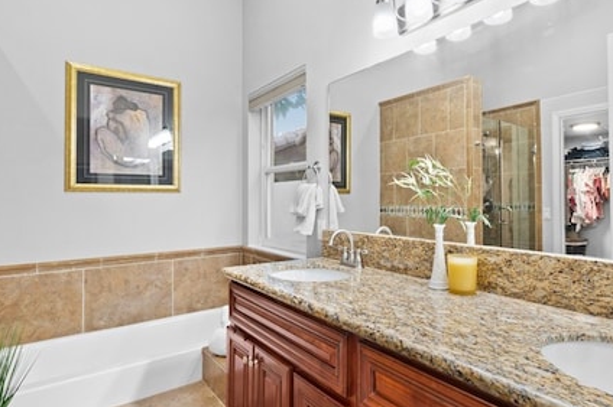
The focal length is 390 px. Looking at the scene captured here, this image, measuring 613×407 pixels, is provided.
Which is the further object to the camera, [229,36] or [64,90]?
[229,36]

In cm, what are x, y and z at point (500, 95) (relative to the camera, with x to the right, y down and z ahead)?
(67, -37, 125)

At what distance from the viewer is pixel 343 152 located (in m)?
2.07

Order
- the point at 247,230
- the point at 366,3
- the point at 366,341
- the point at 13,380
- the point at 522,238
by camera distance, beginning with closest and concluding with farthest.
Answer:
the point at 366,341 < the point at 522,238 < the point at 366,3 < the point at 13,380 < the point at 247,230

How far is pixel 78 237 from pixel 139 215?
0.36m

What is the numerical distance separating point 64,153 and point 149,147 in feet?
1.54

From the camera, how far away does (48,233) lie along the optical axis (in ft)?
8.48

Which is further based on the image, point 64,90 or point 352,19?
point 64,90

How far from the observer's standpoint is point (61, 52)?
8.58 feet

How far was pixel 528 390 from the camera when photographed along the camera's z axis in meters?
0.58

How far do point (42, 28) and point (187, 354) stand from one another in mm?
2096

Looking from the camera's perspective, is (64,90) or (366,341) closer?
(366,341)

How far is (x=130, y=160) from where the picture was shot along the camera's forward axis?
2.80 metres

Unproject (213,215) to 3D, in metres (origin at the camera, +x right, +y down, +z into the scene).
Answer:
(-0.68, 0.10, 3.09)

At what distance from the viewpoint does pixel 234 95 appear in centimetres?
316

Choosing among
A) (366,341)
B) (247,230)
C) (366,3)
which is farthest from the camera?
(247,230)

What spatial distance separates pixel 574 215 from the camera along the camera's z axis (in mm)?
1049

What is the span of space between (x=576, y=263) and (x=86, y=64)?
2.89 m

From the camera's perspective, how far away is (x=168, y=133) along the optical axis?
291 centimetres

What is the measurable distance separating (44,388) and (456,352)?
2053 mm

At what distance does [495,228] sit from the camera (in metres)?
1.28

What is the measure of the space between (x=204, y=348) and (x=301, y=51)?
1872 mm

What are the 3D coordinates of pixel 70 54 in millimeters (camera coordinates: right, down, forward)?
(-1412, -913, 2637)
